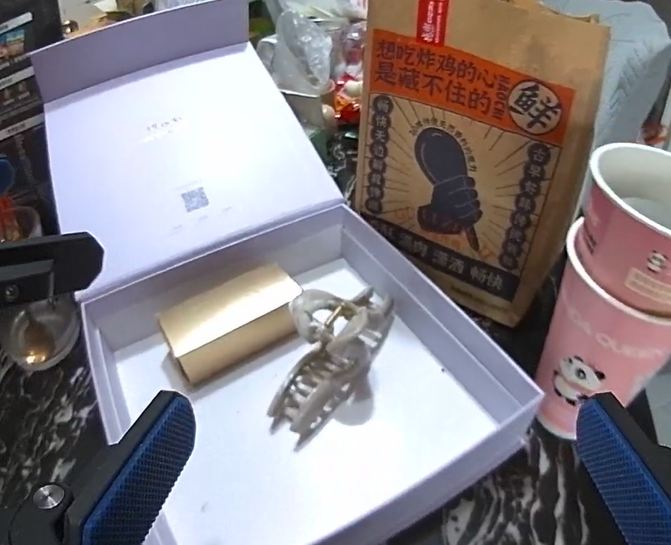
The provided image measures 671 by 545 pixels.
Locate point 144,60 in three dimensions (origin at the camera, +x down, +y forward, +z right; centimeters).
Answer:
(-20.3, 40.1, -19.3)

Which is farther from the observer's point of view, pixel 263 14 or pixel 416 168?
pixel 263 14

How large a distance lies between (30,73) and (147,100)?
5.20 inches

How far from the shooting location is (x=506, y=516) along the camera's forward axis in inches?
9.31

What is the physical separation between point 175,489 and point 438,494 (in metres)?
0.157

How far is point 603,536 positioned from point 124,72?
53.9 centimetres

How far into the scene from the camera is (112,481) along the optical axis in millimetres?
77

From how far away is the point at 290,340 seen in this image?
1.126ft

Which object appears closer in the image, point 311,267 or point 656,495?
point 656,495

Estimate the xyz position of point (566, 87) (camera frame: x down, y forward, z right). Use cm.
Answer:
(-10.2, 22.1, 12.5)

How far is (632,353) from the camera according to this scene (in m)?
0.191

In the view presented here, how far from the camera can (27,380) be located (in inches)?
12.64

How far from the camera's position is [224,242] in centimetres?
34.2

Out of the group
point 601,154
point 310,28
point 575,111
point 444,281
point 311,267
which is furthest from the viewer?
point 310,28

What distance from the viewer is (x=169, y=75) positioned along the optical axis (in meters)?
0.406

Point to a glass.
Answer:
(32, 322)

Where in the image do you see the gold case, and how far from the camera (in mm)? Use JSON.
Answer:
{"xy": [228, 320], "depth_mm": 311}

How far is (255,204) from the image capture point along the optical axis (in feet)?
1.174

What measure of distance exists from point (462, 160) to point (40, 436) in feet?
1.188

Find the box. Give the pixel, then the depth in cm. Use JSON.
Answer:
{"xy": [434, 300], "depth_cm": 30.5}
